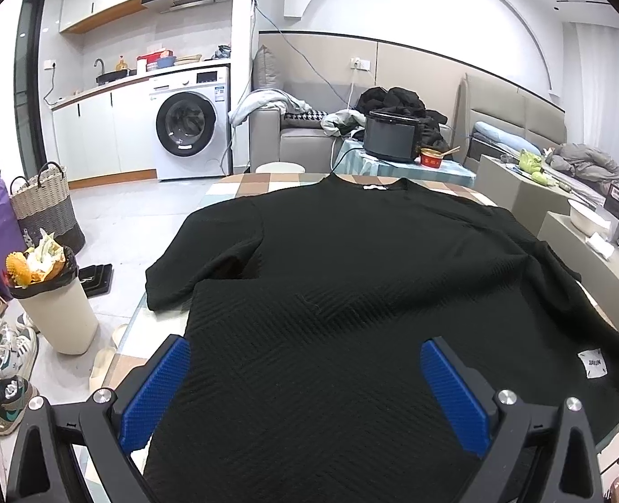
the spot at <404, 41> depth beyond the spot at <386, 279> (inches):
72.8
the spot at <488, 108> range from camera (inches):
96.1
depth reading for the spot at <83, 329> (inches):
29.2
